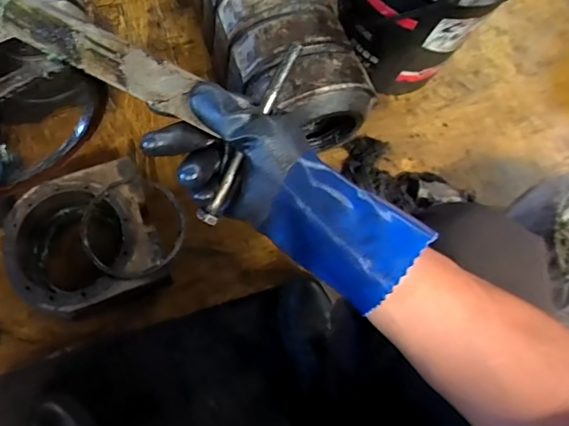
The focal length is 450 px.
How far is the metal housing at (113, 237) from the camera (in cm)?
78.3
